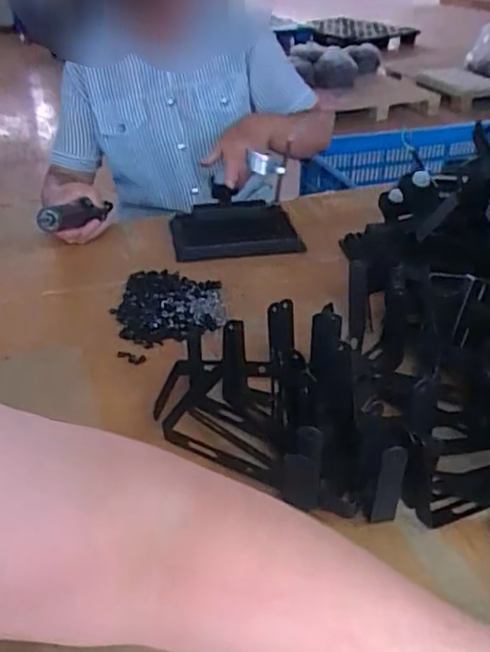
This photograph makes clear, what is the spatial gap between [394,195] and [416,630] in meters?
0.707

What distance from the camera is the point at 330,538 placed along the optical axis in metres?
0.310

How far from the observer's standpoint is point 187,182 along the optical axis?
1084mm

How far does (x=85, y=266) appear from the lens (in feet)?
2.801

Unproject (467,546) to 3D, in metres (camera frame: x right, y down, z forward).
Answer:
(0.169, 0.167, 0.476)

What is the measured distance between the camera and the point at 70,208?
875 mm

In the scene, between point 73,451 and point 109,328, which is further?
point 109,328

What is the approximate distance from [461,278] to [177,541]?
0.432m

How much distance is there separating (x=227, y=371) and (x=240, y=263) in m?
0.270

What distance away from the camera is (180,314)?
72.8cm

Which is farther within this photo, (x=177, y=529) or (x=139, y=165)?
(x=139, y=165)

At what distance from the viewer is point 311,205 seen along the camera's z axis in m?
1.011

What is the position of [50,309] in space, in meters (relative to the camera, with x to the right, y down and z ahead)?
(-0.237, -0.020, 0.760)

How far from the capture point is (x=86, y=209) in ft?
2.887

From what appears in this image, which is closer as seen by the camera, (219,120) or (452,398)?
(452,398)

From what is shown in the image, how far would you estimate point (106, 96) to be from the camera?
1.075 metres

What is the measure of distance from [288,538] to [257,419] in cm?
29.2

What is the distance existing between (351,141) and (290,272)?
0.775 metres

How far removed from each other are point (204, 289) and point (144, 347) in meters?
0.134

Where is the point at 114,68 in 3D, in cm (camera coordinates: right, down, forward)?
(-23.1, -45.7, 109.7)

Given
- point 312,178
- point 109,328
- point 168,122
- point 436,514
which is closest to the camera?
point 436,514

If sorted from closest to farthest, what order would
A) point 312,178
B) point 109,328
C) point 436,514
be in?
point 436,514, point 109,328, point 312,178

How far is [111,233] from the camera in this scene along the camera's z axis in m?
0.912
